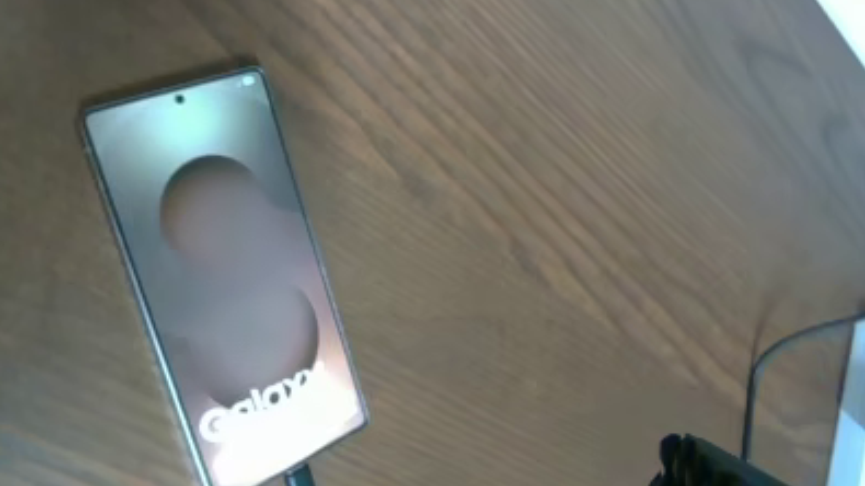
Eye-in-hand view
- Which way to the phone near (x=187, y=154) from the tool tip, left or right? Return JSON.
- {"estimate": "left"}
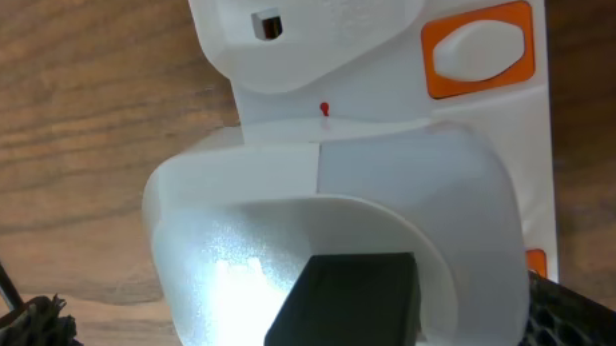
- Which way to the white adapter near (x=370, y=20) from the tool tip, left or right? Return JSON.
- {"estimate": "right"}
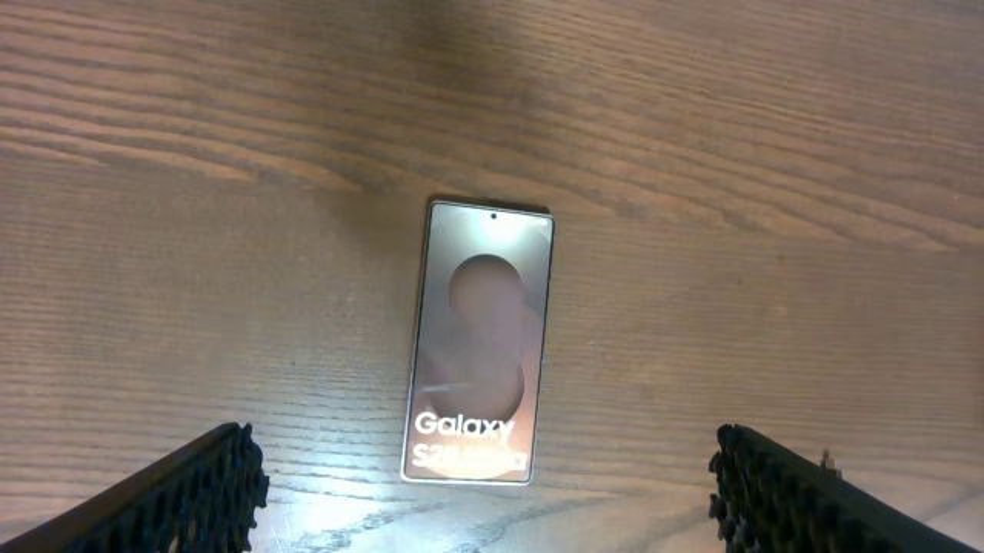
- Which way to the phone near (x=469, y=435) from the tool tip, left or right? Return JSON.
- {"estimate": "left"}
